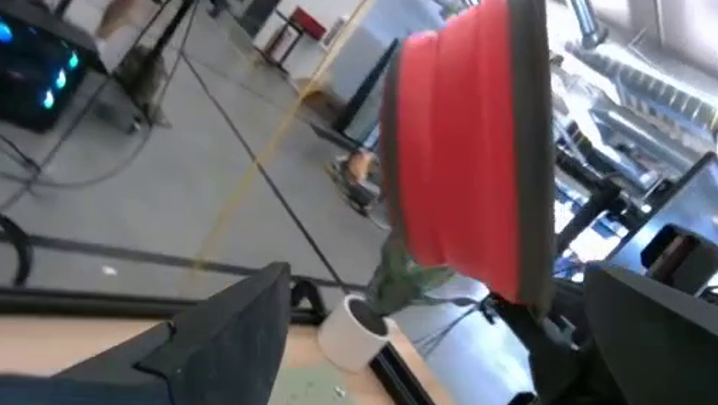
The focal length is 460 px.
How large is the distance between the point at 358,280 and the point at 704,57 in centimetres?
338.4

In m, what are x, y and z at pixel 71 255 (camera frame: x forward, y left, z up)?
(1.957, 1.167, -0.214)

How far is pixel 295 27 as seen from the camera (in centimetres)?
500.4

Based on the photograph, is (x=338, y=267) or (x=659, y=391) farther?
(x=338, y=267)

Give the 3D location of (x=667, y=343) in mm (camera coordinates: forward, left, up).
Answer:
(74, -53, -24)

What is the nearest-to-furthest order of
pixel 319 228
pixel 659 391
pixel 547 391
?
pixel 659 391 → pixel 547 391 → pixel 319 228

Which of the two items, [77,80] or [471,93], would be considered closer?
[471,93]

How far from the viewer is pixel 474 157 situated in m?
0.19

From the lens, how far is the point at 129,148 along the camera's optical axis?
2997mm

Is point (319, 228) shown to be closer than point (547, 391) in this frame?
No

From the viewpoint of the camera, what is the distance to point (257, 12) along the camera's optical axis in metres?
4.97

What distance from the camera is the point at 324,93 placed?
17.164 feet

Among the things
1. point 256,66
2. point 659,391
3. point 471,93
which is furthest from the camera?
point 256,66

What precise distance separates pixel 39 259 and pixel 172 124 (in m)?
2.07

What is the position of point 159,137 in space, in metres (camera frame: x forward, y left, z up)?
(3.398, 1.422, 0.470)

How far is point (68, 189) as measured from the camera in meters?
2.29

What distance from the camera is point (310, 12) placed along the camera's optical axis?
16.223 ft

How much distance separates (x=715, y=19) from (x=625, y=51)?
33.13 inches

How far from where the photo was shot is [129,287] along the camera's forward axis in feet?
6.61

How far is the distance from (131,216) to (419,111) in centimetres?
250.7

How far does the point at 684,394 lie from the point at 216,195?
3.30m

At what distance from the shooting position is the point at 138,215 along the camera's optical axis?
2.47 m

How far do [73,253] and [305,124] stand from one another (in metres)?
3.70
